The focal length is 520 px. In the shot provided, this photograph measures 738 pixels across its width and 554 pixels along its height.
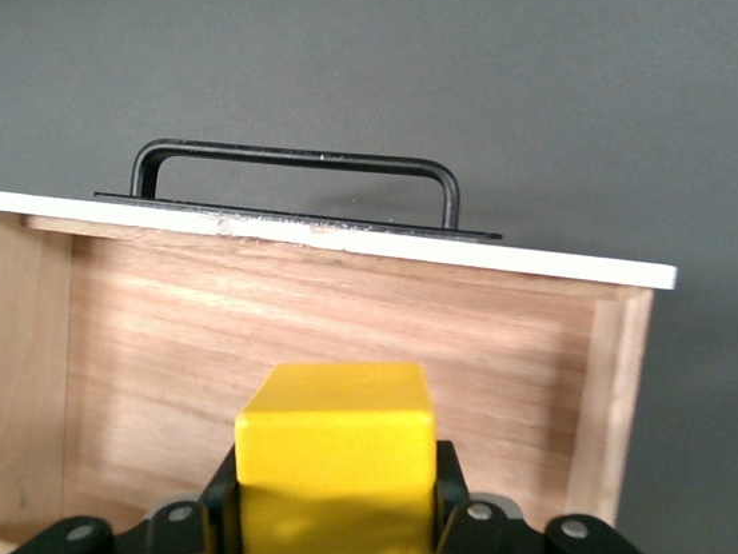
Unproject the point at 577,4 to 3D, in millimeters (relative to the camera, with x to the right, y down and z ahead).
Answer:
(137, -179, 343)

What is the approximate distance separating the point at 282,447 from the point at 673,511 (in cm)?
37.3

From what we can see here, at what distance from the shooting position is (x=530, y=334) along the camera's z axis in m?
0.26

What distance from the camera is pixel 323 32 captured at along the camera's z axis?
37.3cm

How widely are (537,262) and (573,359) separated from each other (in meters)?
0.09

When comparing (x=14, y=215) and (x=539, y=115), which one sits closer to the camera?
(x=14, y=215)

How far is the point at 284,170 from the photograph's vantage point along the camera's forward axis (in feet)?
1.29

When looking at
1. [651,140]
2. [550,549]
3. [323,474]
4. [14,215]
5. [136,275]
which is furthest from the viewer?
[651,140]

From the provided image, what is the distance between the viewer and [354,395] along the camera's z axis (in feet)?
0.46

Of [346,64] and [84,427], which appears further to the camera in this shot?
[346,64]

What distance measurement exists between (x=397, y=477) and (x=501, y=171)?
282mm

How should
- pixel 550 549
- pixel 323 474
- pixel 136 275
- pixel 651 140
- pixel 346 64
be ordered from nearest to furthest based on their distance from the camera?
pixel 550 549 < pixel 323 474 < pixel 136 275 < pixel 651 140 < pixel 346 64

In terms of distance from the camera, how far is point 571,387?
258 millimetres

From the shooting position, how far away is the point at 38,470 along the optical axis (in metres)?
0.29

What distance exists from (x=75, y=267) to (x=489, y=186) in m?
0.27

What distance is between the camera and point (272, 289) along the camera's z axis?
280 millimetres

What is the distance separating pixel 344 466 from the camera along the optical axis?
0.13 metres

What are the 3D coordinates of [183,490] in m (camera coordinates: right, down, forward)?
(-0.108, 0.125, 0.296)

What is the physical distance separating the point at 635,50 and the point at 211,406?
349 mm

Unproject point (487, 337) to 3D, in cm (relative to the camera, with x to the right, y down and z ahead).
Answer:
(6.0, 3.1, 26.3)

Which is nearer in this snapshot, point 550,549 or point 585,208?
point 550,549

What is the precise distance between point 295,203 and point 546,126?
0.615 ft

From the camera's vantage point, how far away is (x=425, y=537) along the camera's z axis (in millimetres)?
127
